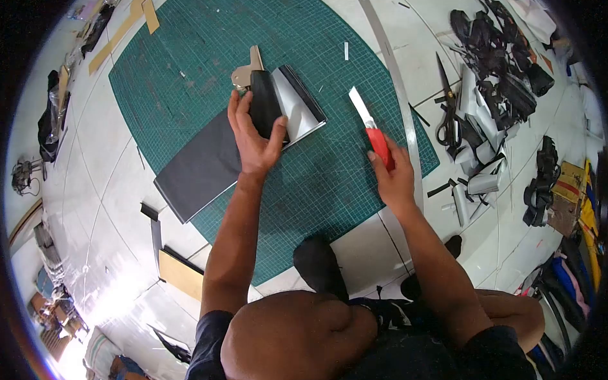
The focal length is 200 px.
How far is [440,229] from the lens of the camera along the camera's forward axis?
1.461ft

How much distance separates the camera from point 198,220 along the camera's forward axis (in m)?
0.458

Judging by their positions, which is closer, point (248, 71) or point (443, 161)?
point (248, 71)

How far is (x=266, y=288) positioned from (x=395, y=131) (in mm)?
527

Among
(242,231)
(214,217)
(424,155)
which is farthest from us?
(214,217)

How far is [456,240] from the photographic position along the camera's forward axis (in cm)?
44.8

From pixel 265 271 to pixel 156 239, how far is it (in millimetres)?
374

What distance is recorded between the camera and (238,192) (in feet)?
1.103

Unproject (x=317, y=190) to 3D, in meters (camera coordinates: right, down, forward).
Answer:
(0.029, 0.001, 0.425)

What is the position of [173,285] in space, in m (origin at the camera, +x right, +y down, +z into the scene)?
(-0.470, 0.335, 0.534)

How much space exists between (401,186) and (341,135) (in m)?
0.159

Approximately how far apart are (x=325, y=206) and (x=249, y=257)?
0.199 m

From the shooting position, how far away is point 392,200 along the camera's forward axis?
0.332 m

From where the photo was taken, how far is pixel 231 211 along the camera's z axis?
325 millimetres

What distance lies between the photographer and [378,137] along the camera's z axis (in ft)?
1.125

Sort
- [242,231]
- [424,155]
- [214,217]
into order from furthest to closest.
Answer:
[214,217] > [424,155] > [242,231]

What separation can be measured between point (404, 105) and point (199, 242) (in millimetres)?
615

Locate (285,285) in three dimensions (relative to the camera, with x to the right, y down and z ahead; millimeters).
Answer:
(-52, 263, 499)

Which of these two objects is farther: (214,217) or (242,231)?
(214,217)

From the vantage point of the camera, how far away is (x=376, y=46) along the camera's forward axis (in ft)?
1.085

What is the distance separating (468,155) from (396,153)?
0.276m

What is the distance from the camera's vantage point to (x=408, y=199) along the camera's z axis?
1.055ft

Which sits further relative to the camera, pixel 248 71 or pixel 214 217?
pixel 214 217
